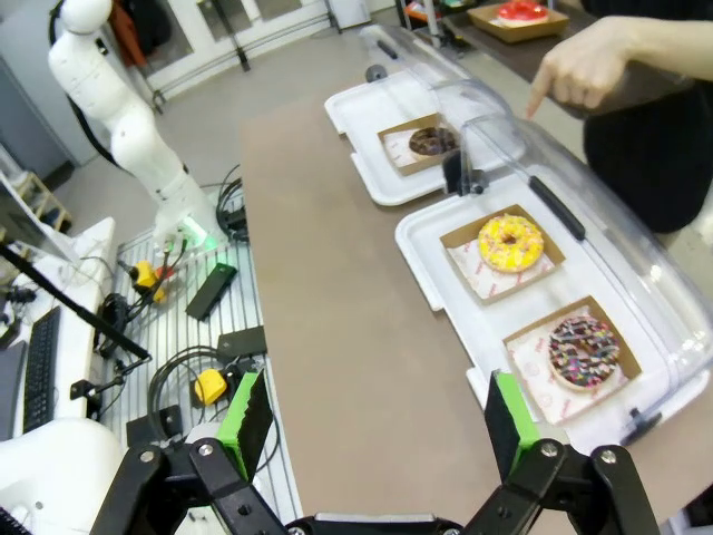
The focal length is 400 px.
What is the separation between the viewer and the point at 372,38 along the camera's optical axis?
76.7cm

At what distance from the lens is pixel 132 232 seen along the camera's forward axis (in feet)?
7.97

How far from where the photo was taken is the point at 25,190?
8.172ft

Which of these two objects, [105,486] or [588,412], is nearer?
[105,486]

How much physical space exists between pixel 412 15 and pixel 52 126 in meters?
3.67

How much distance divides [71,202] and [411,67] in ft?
12.24

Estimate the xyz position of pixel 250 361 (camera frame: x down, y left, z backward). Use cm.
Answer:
(16.7, 21.0, -76.0)

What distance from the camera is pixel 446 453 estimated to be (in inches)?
17.77

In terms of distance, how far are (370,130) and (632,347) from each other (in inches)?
26.45

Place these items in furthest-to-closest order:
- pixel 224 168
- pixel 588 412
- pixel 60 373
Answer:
pixel 224 168, pixel 60 373, pixel 588 412

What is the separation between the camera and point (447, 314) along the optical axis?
532 mm

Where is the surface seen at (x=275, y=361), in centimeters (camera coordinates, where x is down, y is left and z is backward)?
(12.8, 12.2, -58.7)

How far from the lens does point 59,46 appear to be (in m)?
0.55

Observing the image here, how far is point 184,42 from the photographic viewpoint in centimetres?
343.9

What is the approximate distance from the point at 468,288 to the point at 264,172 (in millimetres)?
549

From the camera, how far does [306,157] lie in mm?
868
